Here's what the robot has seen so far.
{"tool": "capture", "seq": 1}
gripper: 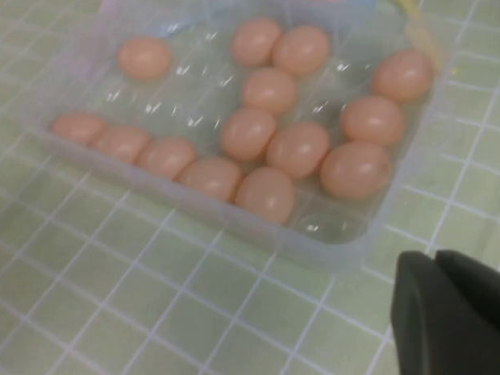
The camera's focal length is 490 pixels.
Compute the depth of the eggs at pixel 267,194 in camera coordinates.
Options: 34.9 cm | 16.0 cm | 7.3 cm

34.9 cm

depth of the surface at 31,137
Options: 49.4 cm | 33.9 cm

49.4 cm

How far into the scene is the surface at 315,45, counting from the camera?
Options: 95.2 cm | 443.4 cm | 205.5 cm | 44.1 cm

44.1 cm

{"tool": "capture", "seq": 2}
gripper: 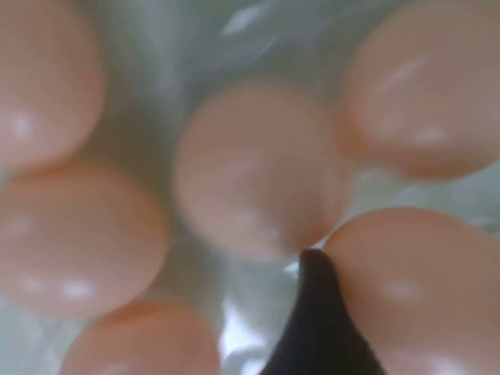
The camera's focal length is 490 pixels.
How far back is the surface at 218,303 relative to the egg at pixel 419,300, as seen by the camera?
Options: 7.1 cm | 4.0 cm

7.1 cm

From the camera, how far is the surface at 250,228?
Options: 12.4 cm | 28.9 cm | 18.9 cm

12.4 cm

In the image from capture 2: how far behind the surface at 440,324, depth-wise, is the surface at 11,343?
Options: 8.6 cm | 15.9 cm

8.6 cm

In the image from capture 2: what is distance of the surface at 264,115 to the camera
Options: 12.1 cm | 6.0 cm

12.1 cm

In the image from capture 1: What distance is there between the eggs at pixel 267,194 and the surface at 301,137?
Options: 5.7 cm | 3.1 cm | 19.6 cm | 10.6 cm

5.7 cm

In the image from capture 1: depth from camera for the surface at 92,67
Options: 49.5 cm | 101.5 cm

49.5 cm

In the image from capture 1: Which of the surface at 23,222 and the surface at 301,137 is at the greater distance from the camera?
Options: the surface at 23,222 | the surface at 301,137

the surface at 23,222

